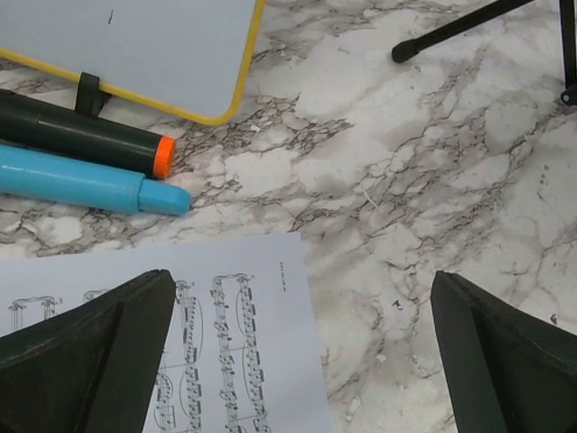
Query: Depth to pixel (479, 329), please.
Result: 10 cm
Query: Depth to pixel (353, 134), please.
Result: 42 cm
Query: Depth to pixel (535, 229), please.
Result: 42 cm
Query: Depth to pixel (396, 200), please.
Result: 41 cm
